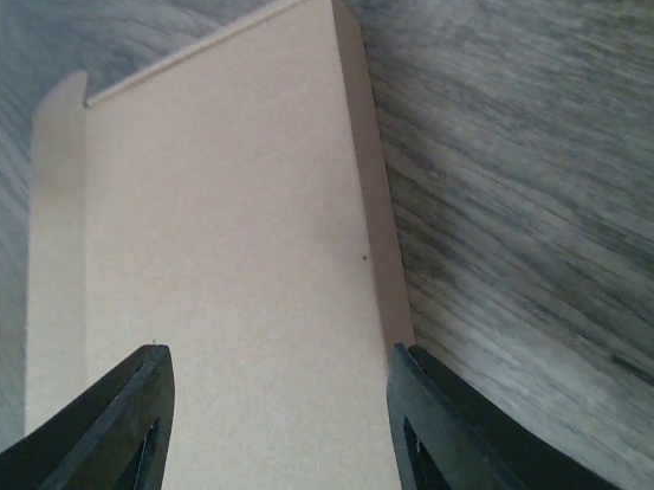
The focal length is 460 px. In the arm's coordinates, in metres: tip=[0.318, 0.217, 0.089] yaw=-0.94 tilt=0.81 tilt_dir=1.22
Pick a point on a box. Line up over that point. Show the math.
Box: pixel (228, 253)
Where the gripper would land: (361, 353)
Gap right in the image ≈ -0.048 m
Gap up in the image ≈ 0.031 m
Image right, in the arm's axes = (cos(yaw), sin(yaw)) = (cos(-0.94), sin(-0.94)) = (0.590, -0.808)
Image up, in the arm's axes = (-sin(yaw), cos(yaw)) = (0.808, 0.590)
Move = gap right · image right + gap up · image up = -0.048 · (0.590, -0.808) + 0.031 · (0.808, 0.590) = (-0.003, 0.057) m
Target = tip + move = (0.318, 0.217) + (-0.003, 0.057) = (0.315, 0.274) m
Length of the move = √((-0.003)² + 0.057²) = 0.057 m
Lined up before moving (within 0.02 m)? 0.057 ≥ 0.02, so no
